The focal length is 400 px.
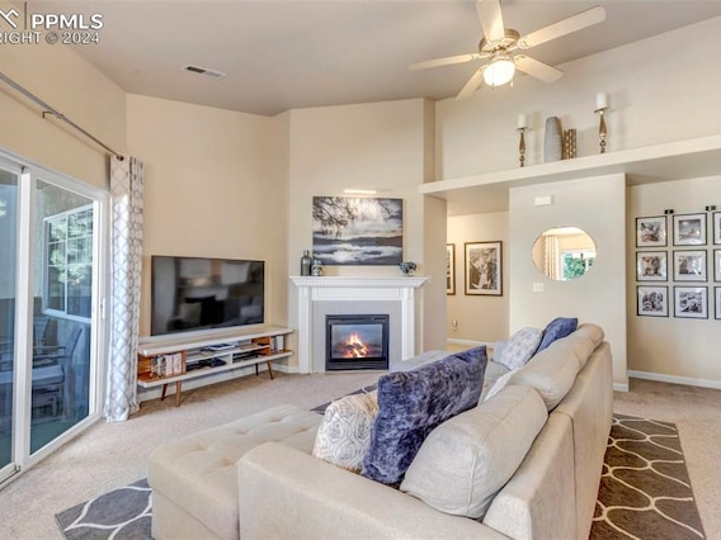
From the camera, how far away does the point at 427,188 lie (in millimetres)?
5291

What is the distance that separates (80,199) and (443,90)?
14.0ft

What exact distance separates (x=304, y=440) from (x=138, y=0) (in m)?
3.33

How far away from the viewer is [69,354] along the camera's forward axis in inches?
128

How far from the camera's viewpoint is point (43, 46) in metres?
2.91

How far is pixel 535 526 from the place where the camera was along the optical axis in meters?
1.02

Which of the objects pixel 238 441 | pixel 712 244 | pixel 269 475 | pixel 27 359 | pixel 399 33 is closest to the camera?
pixel 269 475

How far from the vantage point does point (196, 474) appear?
1648mm

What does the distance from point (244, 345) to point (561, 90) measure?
192 inches

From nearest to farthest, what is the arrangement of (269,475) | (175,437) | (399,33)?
(269,475)
(175,437)
(399,33)

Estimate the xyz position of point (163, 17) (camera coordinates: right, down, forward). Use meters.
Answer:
(-1.59, -2.03, 3.15)

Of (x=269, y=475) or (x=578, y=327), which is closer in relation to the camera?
(x=269, y=475)

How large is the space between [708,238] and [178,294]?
5.94 m

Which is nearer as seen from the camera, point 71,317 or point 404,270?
point 71,317

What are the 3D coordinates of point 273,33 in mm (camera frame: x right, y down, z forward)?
(-781, -2119, 3537)

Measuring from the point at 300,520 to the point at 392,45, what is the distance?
13.2ft

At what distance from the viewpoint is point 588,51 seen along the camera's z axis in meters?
4.44

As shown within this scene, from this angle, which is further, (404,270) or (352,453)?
(404,270)

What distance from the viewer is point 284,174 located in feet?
17.4

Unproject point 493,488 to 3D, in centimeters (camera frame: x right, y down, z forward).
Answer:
(36, 59, 109)

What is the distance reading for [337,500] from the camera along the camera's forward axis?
3.76 ft

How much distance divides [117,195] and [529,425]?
3.83 meters

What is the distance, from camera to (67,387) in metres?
3.22
